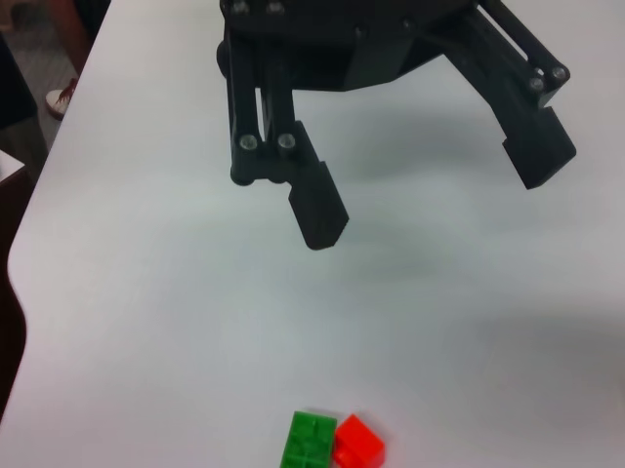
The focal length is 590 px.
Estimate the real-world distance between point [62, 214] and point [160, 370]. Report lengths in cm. approximately 11cm
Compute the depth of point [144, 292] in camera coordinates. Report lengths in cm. approximately 27cm
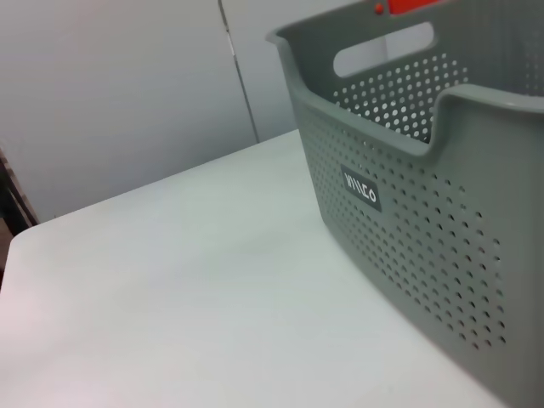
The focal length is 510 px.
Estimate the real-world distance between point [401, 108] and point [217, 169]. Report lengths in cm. approximately 29cm
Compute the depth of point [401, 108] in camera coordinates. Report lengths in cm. approximately 54cm
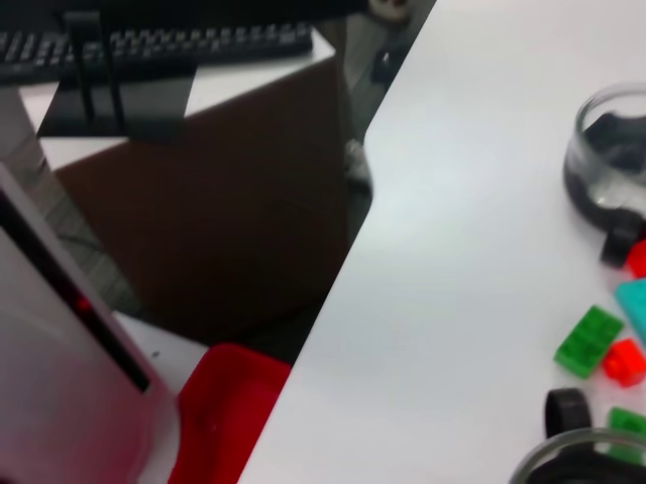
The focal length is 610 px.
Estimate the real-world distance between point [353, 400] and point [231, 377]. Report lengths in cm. approximately 55cm
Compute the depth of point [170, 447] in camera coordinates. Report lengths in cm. approximately 71cm
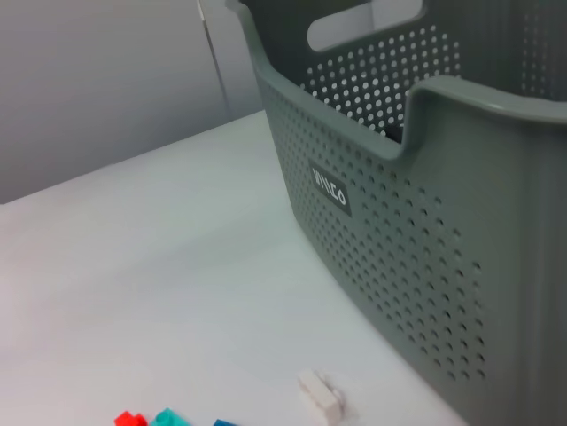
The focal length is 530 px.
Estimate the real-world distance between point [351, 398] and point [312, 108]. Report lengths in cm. approximately 17cm
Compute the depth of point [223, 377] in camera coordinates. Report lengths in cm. approximately 36cm
